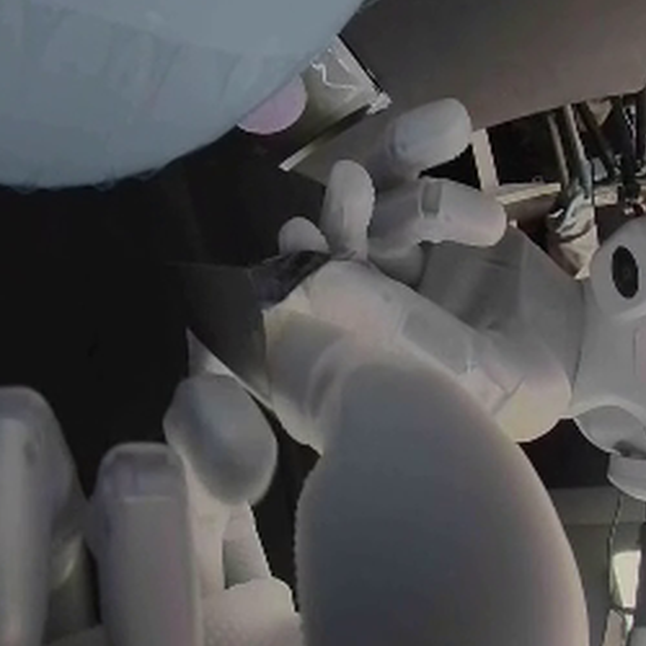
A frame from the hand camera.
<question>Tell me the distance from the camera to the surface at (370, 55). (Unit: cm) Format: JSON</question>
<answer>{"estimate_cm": 35.3}</answer>
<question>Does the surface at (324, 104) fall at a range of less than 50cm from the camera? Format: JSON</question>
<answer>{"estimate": true}</answer>
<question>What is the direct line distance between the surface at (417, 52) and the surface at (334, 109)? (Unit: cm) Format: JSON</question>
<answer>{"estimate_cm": 11.0}</answer>
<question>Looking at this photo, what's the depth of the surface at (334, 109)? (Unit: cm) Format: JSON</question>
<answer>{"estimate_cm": 40.1}</answer>
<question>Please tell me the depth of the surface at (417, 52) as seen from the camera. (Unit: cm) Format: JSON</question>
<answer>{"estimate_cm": 36.1}</answer>
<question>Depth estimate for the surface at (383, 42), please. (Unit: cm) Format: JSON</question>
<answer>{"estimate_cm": 33.8}</answer>
